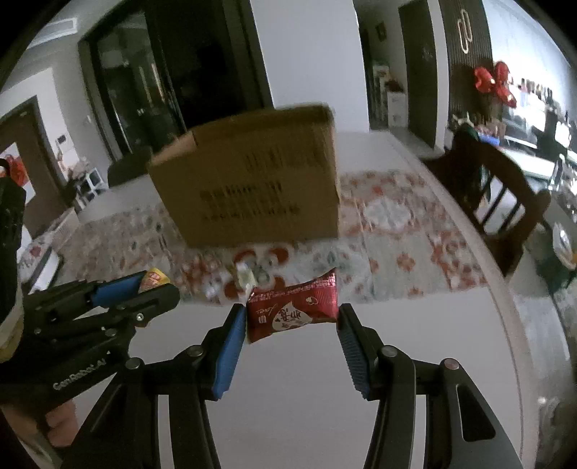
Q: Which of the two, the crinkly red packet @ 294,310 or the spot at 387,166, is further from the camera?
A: the spot at 387,166
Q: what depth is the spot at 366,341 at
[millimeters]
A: 78 millimeters
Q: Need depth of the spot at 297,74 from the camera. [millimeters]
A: 1026 millimeters
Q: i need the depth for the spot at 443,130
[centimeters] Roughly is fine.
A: 178 centimeters
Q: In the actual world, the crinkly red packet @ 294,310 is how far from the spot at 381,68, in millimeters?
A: 4166 millimeters
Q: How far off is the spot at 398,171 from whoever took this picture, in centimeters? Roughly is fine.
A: 39 centimeters
